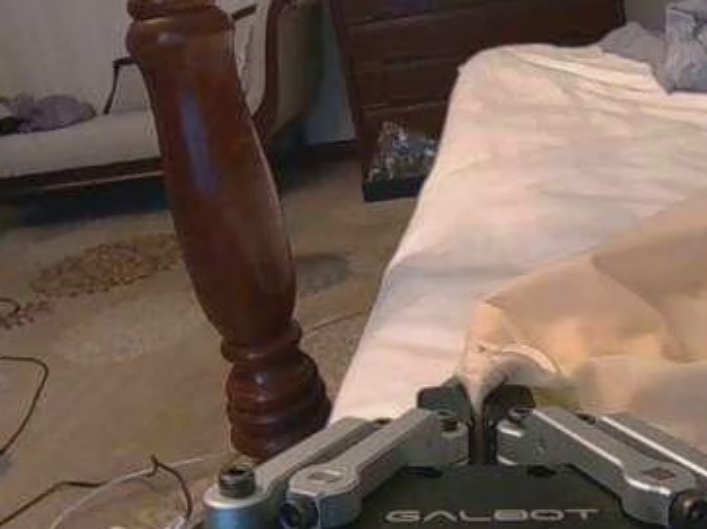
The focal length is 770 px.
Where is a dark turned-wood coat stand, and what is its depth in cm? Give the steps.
Pixel: (221, 192)
Edges: (151, 104), (238, 81)
Span in the image = sqrt((238 - 151)^2 + (104 - 81)^2) = 90 px
True span ≈ 7.6 cm
Depth = focal length * true span / span in the image = 770 * 7.6 / 90 = 65.0 cm
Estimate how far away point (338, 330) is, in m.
1.989
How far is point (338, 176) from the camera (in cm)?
350.7
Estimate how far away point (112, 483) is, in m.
1.483
